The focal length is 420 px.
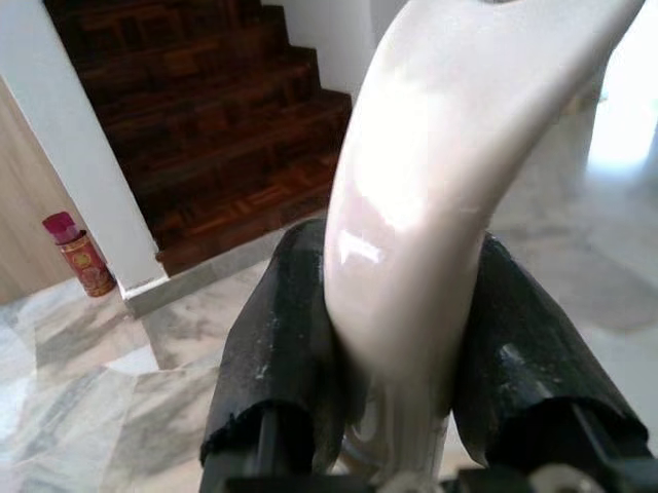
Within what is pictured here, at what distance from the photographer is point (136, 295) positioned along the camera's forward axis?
1.269 metres

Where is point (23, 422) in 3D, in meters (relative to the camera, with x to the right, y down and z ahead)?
(-0.775, 0.464, 1.039)

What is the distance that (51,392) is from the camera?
3.630 feet

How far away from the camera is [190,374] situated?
1.078 meters

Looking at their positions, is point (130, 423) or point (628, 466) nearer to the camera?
point (628, 466)

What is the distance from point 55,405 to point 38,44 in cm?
88.0

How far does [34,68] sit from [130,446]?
0.884 metres

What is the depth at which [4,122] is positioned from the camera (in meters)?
1.284

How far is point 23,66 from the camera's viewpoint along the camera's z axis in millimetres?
923

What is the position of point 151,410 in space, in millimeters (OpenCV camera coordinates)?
(-438, 421, 1006)

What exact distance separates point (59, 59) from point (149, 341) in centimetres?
76.7

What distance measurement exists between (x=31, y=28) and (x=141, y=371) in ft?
2.812

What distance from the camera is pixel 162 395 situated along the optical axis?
1035mm

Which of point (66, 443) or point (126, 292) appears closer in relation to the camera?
point (66, 443)

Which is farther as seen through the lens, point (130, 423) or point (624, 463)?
point (130, 423)

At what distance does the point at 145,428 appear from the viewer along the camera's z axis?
96.6 centimetres

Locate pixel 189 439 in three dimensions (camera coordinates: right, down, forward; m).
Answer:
(-0.317, 0.451, 0.924)

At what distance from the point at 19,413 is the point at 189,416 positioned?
0.483 metres

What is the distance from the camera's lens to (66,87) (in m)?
0.977

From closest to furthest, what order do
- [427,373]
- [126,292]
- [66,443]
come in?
[427,373], [66,443], [126,292]

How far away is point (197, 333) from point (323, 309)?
4.039ft

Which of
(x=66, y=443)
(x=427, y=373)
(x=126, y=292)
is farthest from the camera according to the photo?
(x=126, y=292)

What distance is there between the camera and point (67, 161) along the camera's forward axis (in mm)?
1038
